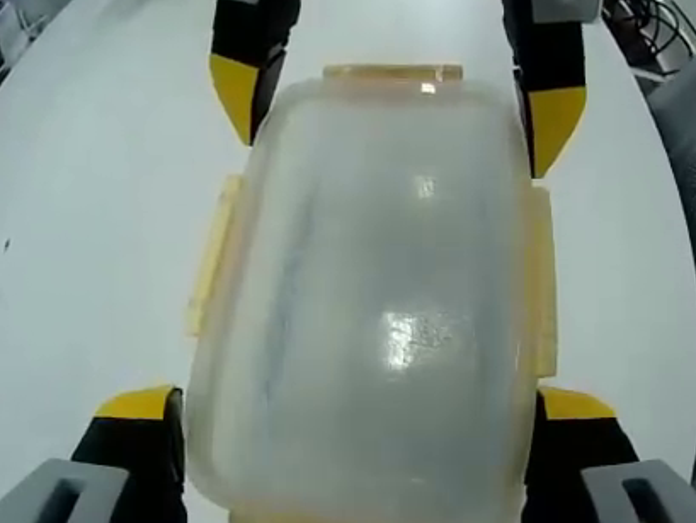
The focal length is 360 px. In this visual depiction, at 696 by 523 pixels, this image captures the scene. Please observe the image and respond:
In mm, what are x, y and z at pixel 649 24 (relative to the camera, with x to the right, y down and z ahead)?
(444, -337, 299)

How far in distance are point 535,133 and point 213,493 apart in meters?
0.18

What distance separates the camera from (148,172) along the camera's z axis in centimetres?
24.7

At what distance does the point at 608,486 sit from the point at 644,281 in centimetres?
15.5

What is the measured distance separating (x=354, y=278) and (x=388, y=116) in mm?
80

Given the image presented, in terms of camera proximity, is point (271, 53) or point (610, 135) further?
point (610, 135)

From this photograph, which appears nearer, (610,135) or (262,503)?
(262,503)

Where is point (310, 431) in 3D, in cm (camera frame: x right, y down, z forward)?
(-1.5, 6.5, 12.6)

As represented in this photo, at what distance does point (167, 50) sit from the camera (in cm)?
31.9

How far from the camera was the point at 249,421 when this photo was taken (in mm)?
128

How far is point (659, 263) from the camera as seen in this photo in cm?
15.3

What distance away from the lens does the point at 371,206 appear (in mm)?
155

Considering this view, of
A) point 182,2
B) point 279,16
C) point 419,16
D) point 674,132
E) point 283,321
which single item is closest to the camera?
point 279,16

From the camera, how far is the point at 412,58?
0.24m

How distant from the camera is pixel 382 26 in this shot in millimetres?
260

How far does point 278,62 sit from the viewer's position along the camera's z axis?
121mm

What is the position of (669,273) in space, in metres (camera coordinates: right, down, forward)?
(0.189, 0.014, 0.149)

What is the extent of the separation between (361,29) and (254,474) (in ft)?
1.04

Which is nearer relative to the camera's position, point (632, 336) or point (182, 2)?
point (632, 336)

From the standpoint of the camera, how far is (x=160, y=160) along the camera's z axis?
0.25m

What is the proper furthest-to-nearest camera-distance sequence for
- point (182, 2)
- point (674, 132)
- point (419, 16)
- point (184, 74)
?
point (182, 2)
point (184, 74)
point (419, 16)
point (674, 132)

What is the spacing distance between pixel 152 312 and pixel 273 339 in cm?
11.4

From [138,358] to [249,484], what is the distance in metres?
0.12
